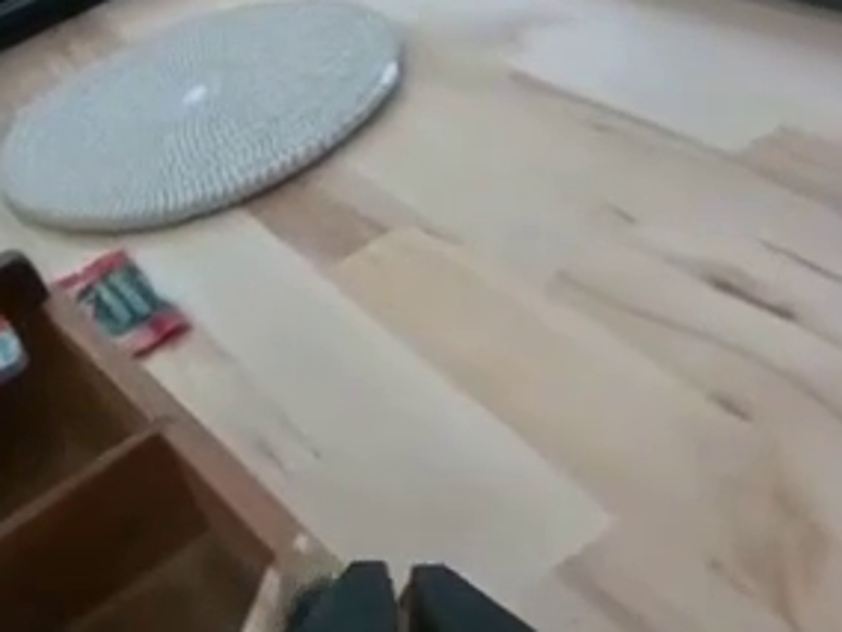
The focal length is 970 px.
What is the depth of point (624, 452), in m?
0.243
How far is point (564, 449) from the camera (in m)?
0.249
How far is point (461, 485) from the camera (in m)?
0.250
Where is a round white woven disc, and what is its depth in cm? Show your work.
Location: (206, 111)
Edge pixels: (11, 202), (389, 30)
Size in pixels = sqrt((389 - 11)^2 + (202 - 30)^2) = 415 px
True size: about 18.8 cm
Distance = focal length * true size / size in pixels = 970 * 18.8 / 415 = 43.9 cm
